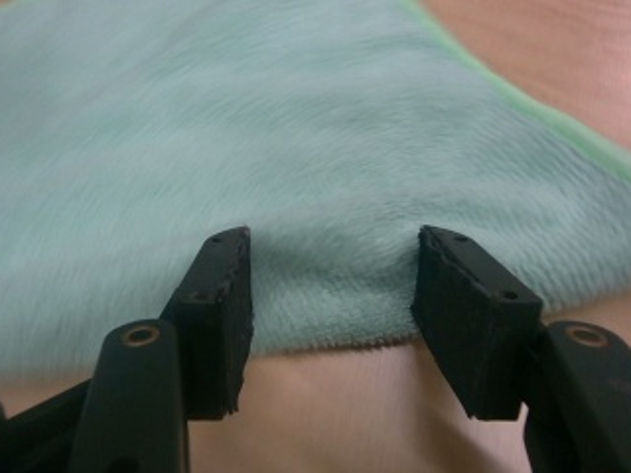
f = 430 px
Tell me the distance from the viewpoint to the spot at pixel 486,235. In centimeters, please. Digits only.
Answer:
9.8
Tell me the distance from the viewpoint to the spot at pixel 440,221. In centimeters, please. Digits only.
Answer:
10.1
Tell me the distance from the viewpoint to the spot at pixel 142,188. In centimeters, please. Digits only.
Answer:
12.5
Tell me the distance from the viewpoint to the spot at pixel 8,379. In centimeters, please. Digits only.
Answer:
9.4
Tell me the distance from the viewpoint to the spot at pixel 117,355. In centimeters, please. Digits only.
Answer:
6.3
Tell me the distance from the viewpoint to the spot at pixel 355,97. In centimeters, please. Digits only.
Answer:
13.6
